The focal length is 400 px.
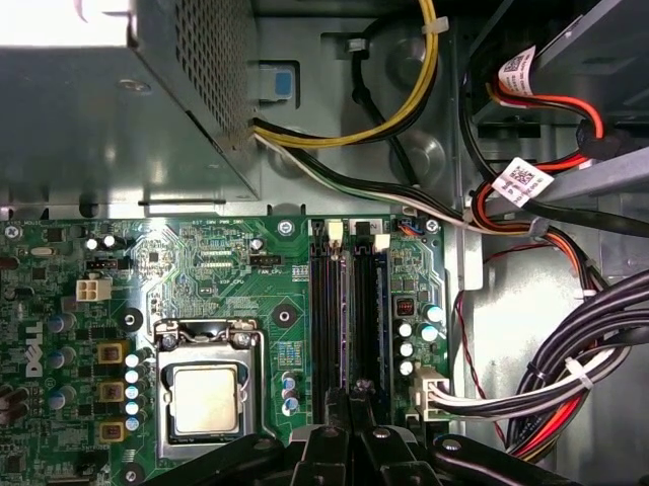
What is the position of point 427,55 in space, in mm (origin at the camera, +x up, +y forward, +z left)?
(70, 143, -37)

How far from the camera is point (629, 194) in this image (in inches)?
6.36

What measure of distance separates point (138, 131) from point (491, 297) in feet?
0.622

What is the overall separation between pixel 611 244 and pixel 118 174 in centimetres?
19.2

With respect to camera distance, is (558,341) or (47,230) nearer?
(558,341)

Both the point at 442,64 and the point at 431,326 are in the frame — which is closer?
the point at 431,326

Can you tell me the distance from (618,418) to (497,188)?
170mm

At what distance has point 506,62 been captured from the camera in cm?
15.2

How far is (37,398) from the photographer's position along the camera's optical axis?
0.192 meters

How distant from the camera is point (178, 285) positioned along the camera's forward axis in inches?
7.73

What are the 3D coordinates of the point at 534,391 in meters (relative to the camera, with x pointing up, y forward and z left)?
(-0.054, 0.150, -0.080)

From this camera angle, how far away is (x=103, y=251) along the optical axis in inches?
7.68

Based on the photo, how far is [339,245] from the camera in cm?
19.0

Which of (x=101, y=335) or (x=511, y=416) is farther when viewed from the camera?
(x=101, y=335)

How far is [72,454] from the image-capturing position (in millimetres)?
191

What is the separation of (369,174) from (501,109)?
7.0 centimetres

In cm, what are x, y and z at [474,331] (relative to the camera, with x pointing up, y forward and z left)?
(-4.4, 21.4, -8.1)

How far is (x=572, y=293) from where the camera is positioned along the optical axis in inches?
8.65

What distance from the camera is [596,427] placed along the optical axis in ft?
0.717

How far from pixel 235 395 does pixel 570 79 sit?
0.198m

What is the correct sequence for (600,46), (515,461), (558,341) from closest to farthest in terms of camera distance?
(515,461)
(600,46)
(558,341)

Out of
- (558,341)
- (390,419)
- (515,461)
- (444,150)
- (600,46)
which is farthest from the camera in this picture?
(444,150)

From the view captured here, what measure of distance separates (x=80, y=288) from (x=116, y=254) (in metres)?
0.022
